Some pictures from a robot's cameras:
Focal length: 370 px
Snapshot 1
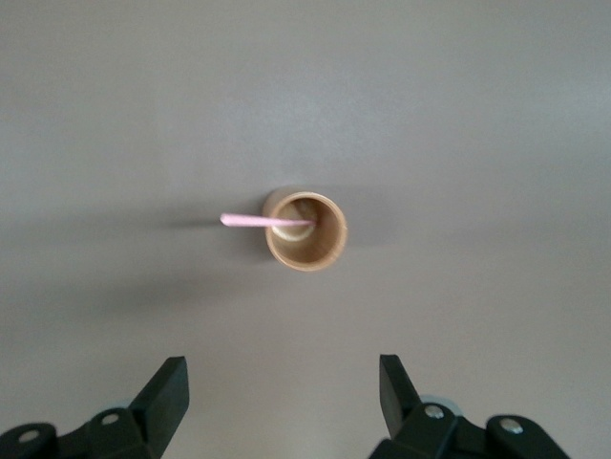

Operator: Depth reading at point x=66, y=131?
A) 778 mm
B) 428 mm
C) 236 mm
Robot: B)
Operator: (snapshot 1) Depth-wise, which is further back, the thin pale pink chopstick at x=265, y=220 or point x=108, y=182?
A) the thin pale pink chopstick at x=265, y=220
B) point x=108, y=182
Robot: B)
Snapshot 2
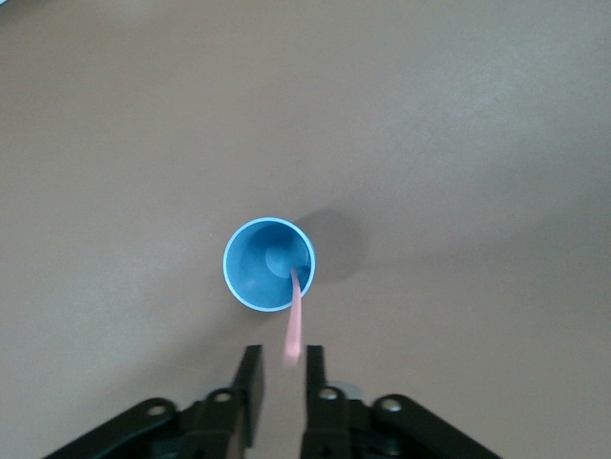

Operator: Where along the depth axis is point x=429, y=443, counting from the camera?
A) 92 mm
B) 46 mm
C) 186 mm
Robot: A)
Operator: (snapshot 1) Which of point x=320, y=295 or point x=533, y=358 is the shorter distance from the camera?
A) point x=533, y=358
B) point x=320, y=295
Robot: B)
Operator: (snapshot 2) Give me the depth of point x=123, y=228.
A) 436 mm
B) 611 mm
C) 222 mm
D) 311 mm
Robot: A)
